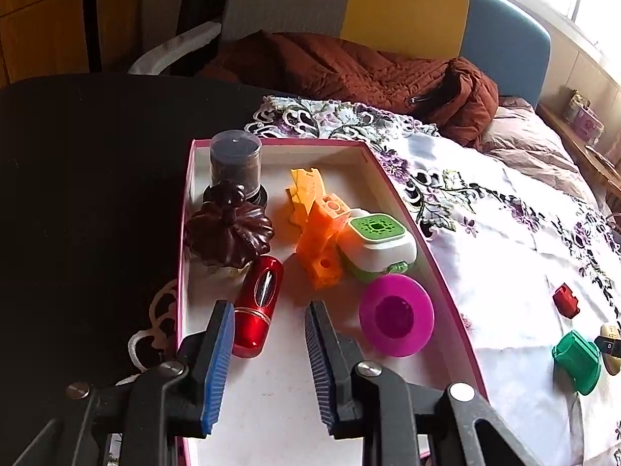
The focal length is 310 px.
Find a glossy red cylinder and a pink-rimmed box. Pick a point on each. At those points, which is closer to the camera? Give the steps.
Glossy red cylinder: pixel (254, 305), depth ≈ 19.2 cm
Pink-rimmed box: pixel (269, 443), depth ≈ 15.5 cm
Comparison: 15.5 < 19.2
Closer to the camera: pink-rimmed box
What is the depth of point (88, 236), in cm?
25.0
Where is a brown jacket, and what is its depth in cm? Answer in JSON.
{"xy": [453, 96], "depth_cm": 60.2}
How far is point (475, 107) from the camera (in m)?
0.59
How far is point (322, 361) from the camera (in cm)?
8.7
